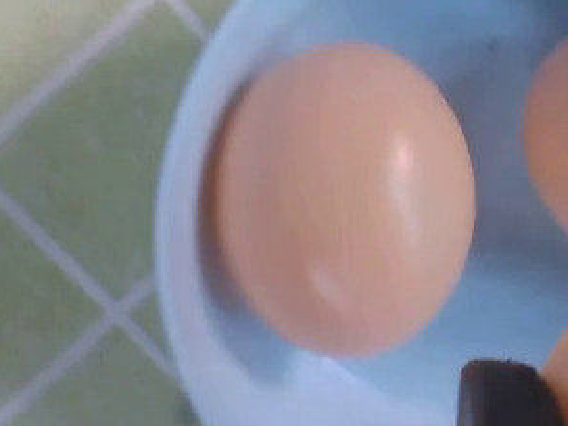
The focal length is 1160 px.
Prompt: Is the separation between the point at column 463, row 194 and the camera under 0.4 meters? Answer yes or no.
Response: Yes.

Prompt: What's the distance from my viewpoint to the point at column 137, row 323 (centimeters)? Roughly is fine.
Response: Its depth is about 22 centimeters.

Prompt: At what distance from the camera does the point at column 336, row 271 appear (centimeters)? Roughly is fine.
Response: The point at column 336, row 271 sits about 18 centimeters away.

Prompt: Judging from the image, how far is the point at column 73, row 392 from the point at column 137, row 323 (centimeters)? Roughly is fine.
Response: Looks like 2 centimeters.

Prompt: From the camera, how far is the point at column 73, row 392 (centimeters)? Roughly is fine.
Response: Close to 22 centimeters.

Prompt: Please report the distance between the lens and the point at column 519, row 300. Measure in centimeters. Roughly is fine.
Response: I'd estimate 22 centimeters.

